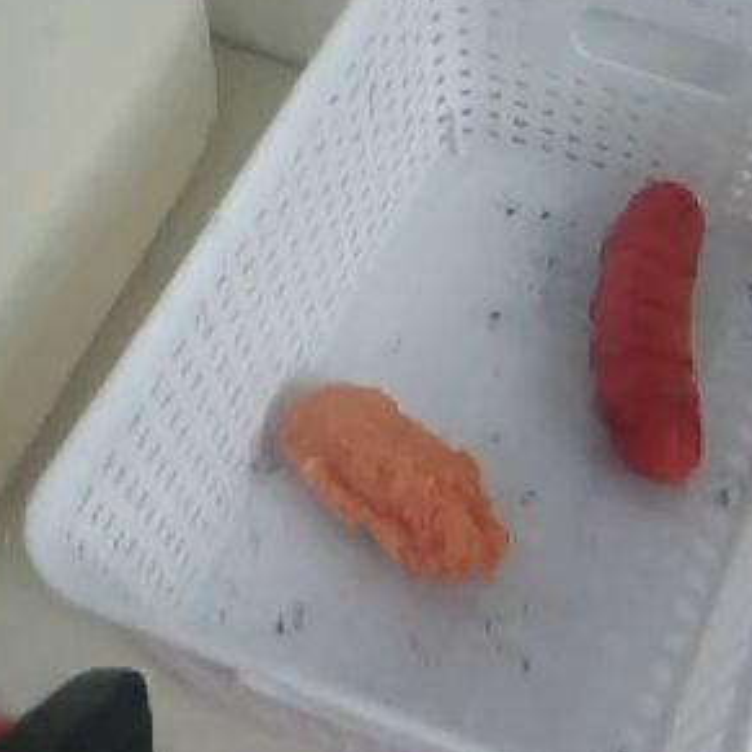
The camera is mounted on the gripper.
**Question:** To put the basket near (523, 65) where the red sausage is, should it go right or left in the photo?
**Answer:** right

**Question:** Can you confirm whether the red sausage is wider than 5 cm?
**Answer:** no

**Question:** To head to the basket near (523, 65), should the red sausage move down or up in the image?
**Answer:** up

